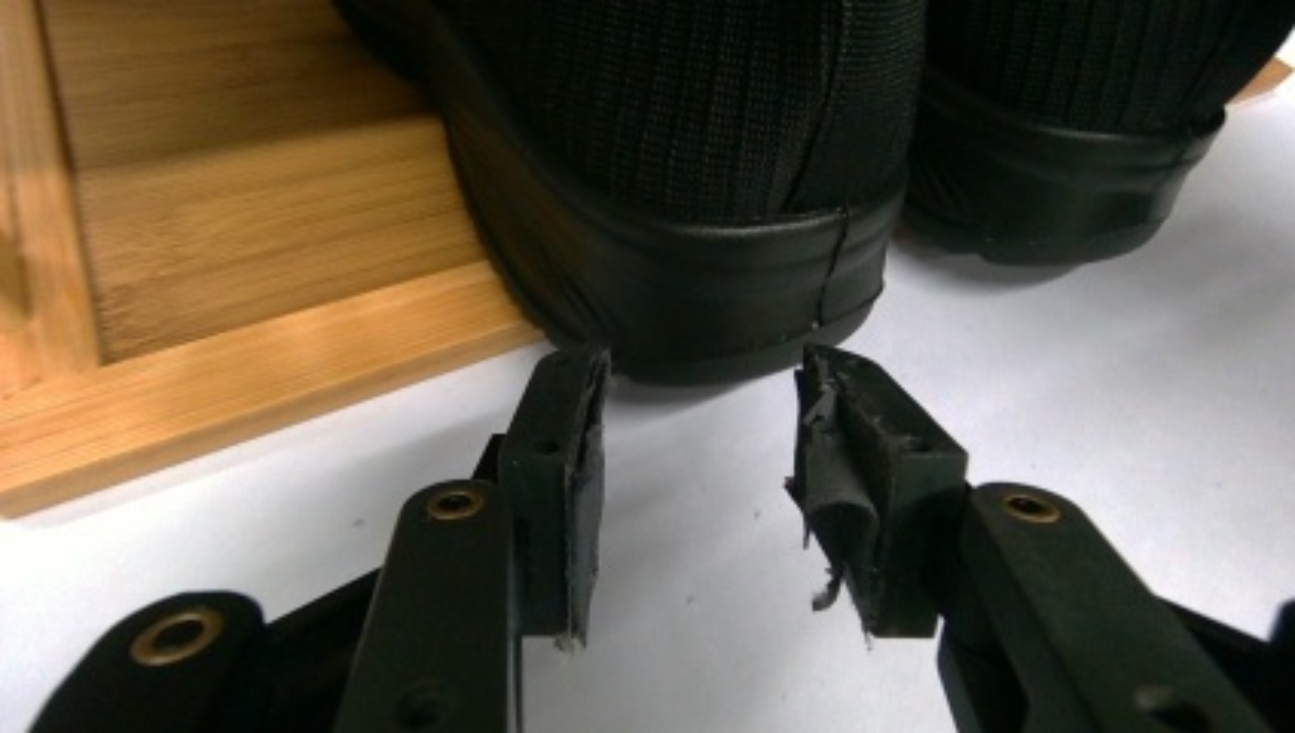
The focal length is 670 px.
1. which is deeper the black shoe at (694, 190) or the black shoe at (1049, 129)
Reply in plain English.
Of the black shoe at (694, 190) and the black shoe at (1049, 129), the more distant from the viewpoint is the black shoe at (1049, 129).
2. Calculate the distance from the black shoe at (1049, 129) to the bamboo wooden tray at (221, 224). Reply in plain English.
The black shoe at (1049, 129) and the bamboo wooden tray at (221, 224) sit about 0.195 meters from each other.
